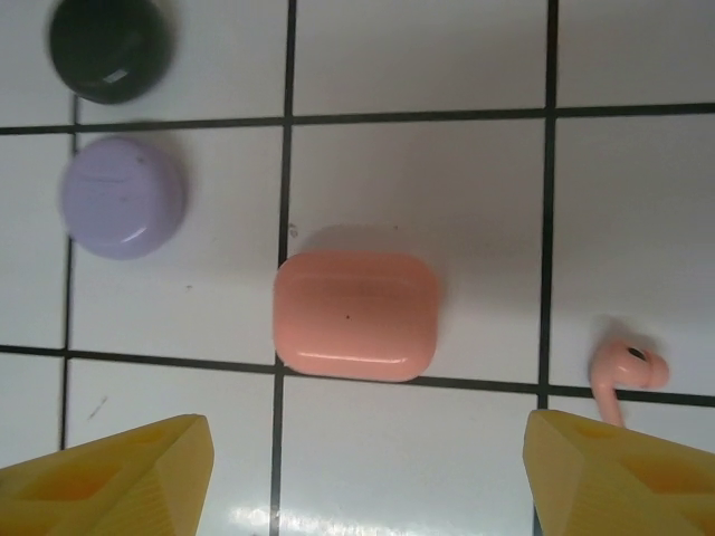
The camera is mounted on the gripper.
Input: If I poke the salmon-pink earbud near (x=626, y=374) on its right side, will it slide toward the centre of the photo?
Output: yes
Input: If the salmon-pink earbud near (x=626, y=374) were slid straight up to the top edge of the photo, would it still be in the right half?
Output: yes
